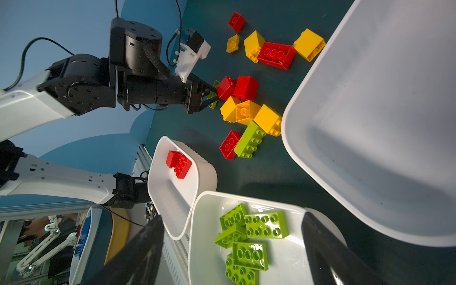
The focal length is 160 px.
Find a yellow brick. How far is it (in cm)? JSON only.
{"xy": [268, 119], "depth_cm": 25.9}
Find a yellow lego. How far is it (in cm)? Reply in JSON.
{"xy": [309, 44], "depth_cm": 25.0}
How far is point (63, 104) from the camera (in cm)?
25.0
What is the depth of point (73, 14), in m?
0.535
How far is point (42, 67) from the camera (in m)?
0.540
